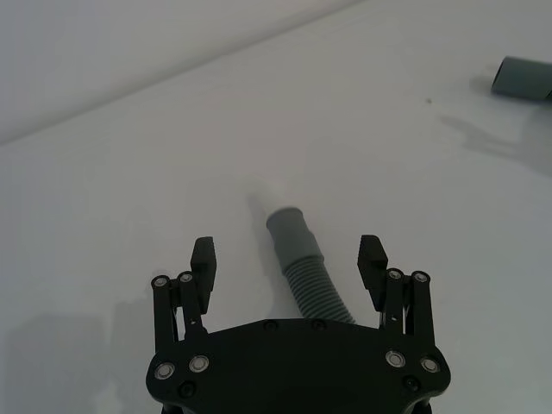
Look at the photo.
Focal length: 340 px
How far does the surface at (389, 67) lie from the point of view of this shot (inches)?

about 12.8 in

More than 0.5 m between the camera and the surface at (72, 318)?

nope

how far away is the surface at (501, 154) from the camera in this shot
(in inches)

about 10.5 in

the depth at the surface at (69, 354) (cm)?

about 21.5 cm

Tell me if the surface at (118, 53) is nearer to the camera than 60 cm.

yep

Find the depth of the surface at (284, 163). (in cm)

about 27.5 cm

